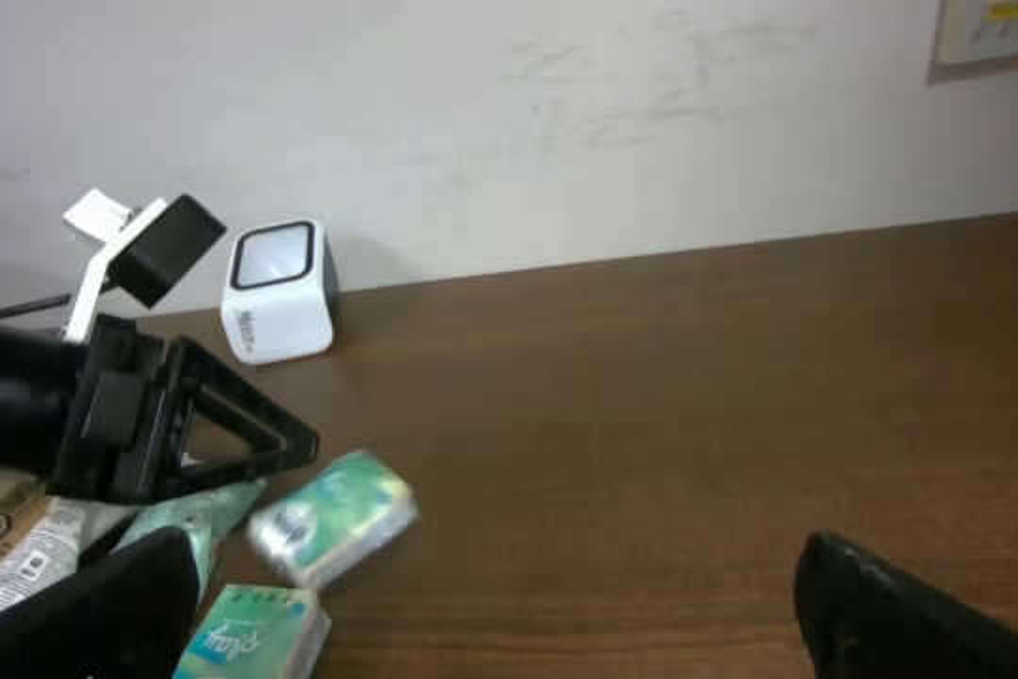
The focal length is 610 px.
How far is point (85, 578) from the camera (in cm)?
7.4
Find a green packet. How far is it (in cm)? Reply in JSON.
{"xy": [264, 625], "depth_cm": 26.5}
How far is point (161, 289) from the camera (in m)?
0.260
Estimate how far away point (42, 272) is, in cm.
67.9
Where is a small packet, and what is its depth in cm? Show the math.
Location: (315, 534)
Edge pixels: (271, 561), (395, 478)
Apparent size = sqrt((395 - 271)^2 + (561 - 478)^2) = 149 px
Real size: about 7.3 cm
Distance = focal length * real size / apparent size = 610 * 7.3 / 149 = 29.9 cm
